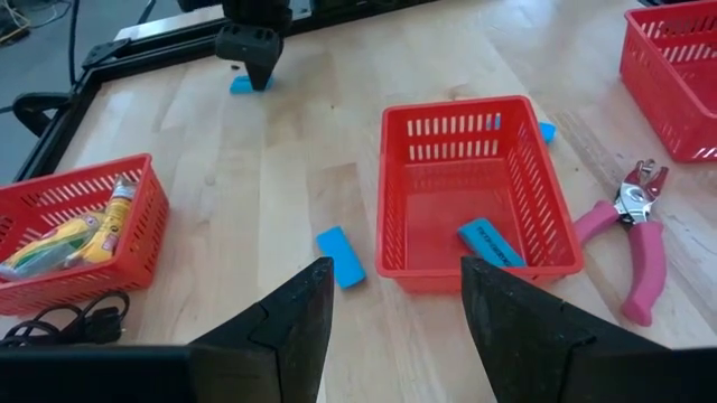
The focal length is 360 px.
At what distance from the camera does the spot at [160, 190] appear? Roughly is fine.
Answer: 33 centimeters from the camera.
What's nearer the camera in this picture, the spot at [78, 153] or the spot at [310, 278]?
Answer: The spot at [310, 278], it seems.
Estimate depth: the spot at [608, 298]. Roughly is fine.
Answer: Approximately 23 centimeters.
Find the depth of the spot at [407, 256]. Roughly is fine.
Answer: The spot at [407, 256] sits about 28 centimeters away.
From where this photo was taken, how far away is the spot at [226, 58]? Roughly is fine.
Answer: Maybe 39 centimeters.
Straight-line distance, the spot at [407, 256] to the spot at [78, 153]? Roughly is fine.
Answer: It comes to 42 centimeters.
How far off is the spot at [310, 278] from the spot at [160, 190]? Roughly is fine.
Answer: Looks like 30 centimeters.
